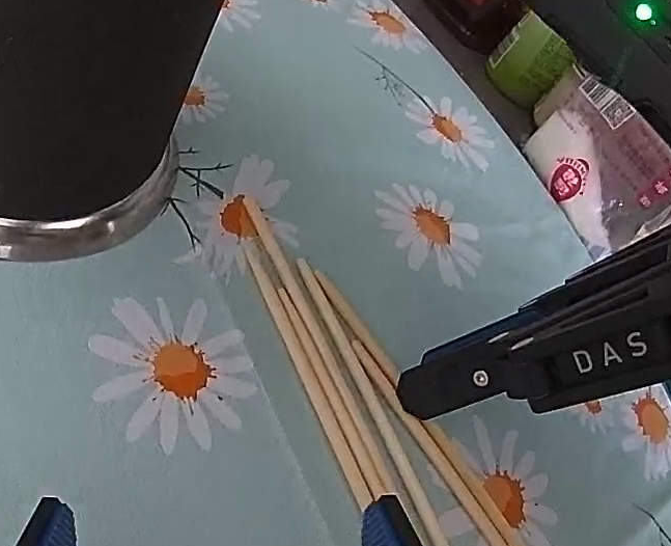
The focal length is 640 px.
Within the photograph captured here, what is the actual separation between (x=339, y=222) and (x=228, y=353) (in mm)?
92

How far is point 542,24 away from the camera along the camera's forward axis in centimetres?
42.8

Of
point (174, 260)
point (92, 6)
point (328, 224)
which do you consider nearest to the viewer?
point (92, 6)

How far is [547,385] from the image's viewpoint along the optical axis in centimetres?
15.5

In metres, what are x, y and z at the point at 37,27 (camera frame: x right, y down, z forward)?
(-0.072, -0.064, 0.141)

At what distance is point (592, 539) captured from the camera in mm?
248

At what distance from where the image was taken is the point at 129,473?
17.2cm

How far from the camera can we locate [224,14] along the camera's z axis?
1.143 ft

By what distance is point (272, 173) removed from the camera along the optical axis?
27.9cm

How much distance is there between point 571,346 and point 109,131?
144 millimetres

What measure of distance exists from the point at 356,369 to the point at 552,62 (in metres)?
0.318

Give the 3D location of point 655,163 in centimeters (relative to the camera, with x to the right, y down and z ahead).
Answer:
(19.0, -6.8, 34.1)

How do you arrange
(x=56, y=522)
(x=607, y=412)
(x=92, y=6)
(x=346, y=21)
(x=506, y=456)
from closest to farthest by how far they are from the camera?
(x=56, y=522)
(x=92, y=6)
(x=506, y=456)
(x=607, y=412)
(x=346, y=21)

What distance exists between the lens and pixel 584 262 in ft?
1.207

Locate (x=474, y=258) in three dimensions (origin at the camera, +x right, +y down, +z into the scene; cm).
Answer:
(6.9, -0.8, 31.5)

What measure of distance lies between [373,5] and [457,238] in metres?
0.224

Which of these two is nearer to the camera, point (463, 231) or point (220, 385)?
point (220, 385)

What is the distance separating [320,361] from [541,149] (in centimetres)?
24.8

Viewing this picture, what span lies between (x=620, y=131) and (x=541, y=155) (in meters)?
0.058

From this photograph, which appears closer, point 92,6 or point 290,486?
point 92,6

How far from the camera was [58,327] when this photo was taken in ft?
0.618

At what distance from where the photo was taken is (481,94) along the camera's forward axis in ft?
1.473

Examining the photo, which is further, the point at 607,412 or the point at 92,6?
the point at 607,412
